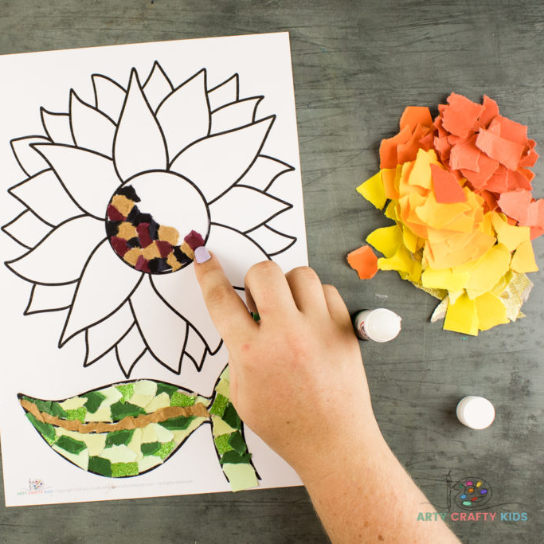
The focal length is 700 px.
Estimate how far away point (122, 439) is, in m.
0.467
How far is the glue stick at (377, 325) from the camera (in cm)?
41.6
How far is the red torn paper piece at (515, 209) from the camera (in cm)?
45.8
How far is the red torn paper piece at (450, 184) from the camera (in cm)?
45.3
